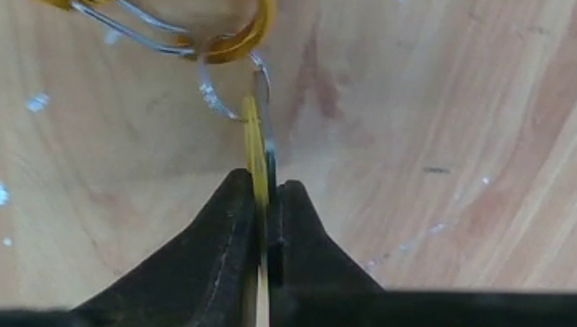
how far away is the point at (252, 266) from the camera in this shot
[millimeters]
97 mm.
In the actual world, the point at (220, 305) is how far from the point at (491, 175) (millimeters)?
119 mm.
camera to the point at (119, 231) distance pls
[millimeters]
164 mm.
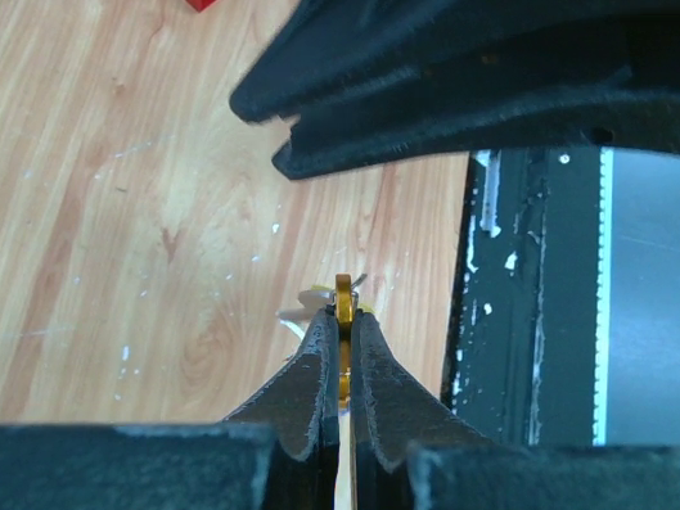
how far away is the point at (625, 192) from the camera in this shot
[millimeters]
475 mm.
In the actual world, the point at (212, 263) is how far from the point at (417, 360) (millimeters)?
157 mm.
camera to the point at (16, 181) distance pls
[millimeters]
349 mm.
